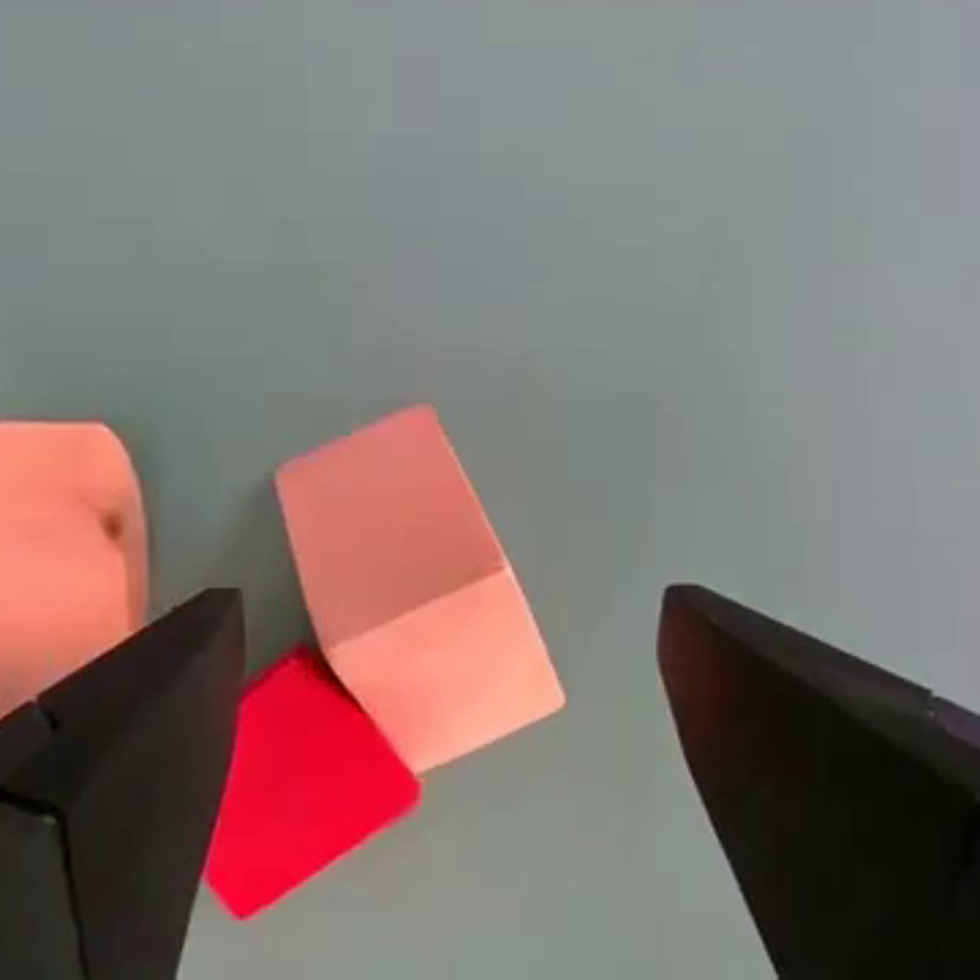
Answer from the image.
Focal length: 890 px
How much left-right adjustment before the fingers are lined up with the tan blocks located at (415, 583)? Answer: 0.7 cm to the left.
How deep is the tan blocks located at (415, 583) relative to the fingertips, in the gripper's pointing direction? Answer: Roughly 1.8 cm.
